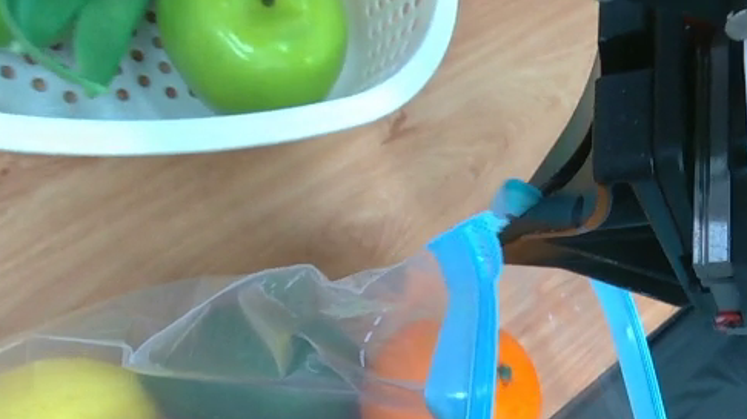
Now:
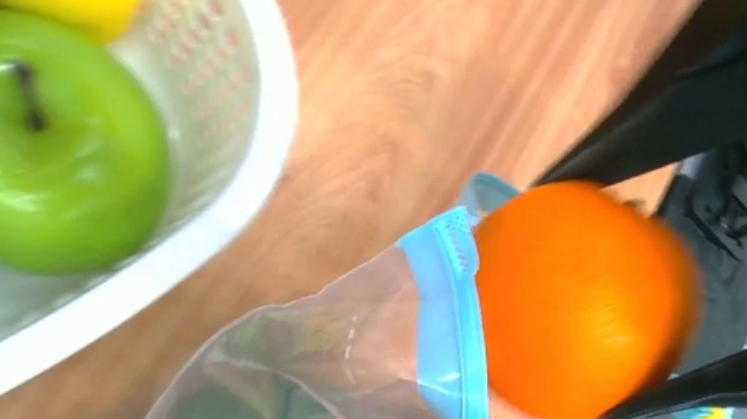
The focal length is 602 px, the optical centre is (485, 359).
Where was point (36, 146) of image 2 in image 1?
[260, 13]
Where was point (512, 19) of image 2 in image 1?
hidden
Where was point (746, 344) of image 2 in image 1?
out of view
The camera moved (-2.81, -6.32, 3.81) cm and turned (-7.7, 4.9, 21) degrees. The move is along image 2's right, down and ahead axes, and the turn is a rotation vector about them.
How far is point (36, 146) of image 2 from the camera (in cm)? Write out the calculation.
Match in image 1: (260, 13)
Lens distortion: too large to triangulate
Depth by eye ≈ 17.8 cm
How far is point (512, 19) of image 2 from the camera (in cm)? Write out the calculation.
Match in image 1: hidden, so can't triangulate
Depth by eye ≈ 35.4 cm
